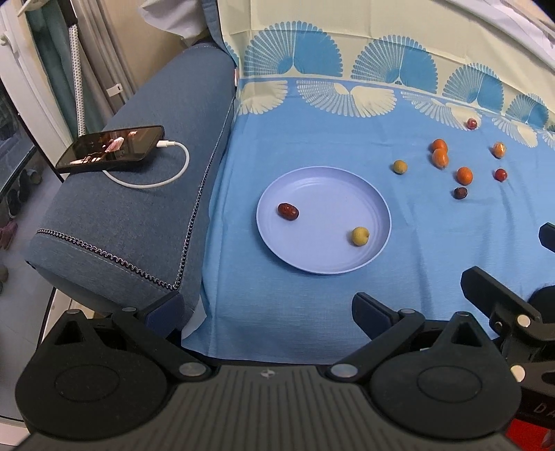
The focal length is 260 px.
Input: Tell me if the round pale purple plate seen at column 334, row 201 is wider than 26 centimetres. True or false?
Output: False
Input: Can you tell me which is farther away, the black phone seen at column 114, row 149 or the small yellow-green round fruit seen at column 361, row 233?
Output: The small yellow-green round fruit
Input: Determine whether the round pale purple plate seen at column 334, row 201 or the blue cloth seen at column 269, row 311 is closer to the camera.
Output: The blue cloth
